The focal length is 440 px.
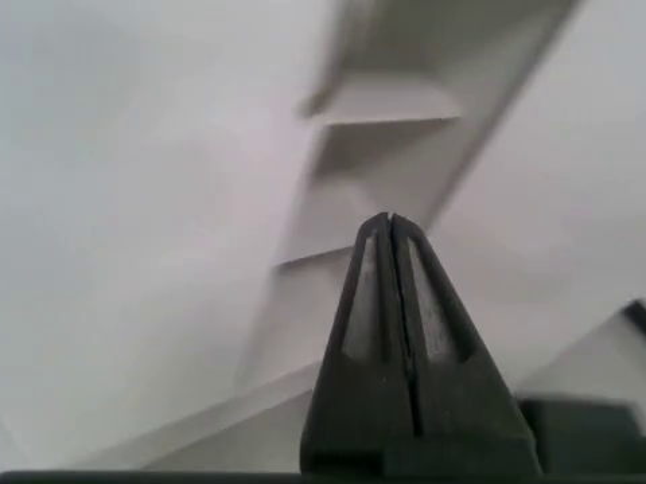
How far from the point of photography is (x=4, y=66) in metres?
0.148

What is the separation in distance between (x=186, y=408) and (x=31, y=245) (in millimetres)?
198

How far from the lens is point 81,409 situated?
26.9 centimetres

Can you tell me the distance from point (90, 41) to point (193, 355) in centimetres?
21.1

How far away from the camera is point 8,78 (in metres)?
0.151

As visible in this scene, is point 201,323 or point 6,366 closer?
point 6,366

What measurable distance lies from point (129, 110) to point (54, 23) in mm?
38

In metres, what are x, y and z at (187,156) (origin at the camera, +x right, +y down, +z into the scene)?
(-0.062, -0.040, 0.209)

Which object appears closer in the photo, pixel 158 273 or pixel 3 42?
pixel 3 42

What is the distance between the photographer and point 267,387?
0.413m

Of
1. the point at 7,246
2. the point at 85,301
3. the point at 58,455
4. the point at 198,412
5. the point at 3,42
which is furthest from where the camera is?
the point at 198,412

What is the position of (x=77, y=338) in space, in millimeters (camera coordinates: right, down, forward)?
(-126, 50, 234)

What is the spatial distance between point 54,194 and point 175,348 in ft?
0.456

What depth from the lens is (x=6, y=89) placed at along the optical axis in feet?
0.499

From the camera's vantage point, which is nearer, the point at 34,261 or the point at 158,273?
the point at 34,261

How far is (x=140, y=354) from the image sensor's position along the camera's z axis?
0.272 m

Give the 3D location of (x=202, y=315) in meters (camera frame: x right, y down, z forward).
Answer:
(-0.077, 0.047, 0.289)

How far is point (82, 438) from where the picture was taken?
0.286 meters

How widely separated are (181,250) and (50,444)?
14.7 centimetres

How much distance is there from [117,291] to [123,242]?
0.102 feet

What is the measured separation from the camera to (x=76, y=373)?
9.76 inches

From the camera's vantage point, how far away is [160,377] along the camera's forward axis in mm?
299

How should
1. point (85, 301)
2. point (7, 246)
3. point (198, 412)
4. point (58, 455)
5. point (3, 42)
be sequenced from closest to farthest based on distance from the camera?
1. point (3, 42)
2. point (7, 246)
3. point (85, 301)
4. point (58, 455)
5. point (198, 412)
